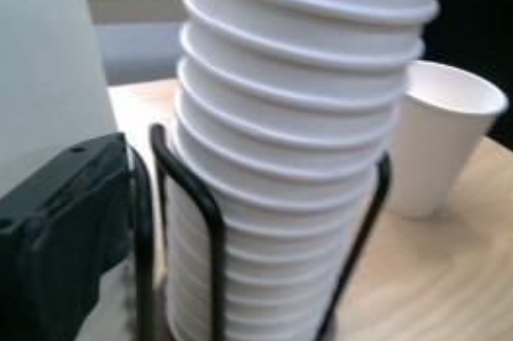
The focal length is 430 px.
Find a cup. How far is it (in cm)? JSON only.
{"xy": [449, 125], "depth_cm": 29.3}
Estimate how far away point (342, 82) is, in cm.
12.8
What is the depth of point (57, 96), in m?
0.10
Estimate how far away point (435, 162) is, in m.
0.32
